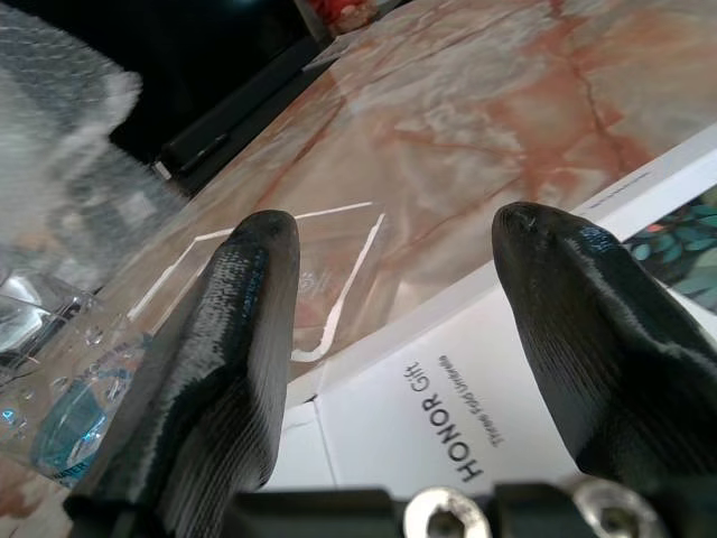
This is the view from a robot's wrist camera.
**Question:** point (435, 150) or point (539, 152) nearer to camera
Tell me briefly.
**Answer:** Point (539, 152), it seems.

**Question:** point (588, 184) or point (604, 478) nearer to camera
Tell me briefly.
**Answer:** Point (604, 478), it seems.

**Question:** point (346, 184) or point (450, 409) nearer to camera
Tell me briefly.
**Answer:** Point (450, 409), it seems.

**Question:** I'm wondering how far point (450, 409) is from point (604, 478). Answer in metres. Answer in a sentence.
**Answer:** I get 0.057 metres.

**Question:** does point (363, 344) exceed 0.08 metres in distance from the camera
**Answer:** Yes

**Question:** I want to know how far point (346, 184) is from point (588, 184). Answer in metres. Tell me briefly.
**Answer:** Somewhere around 0.167 metres.

